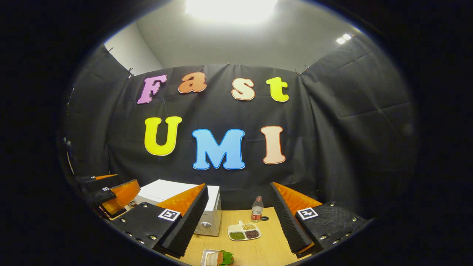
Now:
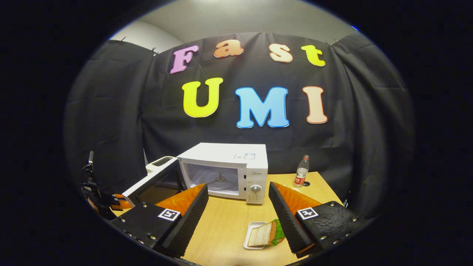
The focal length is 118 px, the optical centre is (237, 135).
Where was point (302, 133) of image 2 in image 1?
[258, 174]
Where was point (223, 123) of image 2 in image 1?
[180, 163]
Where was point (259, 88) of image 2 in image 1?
[215, 131]
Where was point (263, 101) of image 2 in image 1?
[219, 144]
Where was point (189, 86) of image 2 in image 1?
[151, 122]
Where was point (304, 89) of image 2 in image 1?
[262, 130]
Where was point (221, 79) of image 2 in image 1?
[180, 119]
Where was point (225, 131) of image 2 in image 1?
[183, 171]
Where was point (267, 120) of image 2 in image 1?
[223, 163]
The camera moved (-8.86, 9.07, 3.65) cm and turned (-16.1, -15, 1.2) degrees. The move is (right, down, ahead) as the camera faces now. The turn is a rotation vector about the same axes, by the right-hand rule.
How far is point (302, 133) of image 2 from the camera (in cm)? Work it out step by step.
In image 1: (258, 174)
Lens distortion: too large to triangulate
Depth by eye ≈ 70.0 cm
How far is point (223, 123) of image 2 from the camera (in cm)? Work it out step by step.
In image 1: (180, 163)
Lens distortion: too large to triangulate
Depth by eye ≈ 75.1 cm
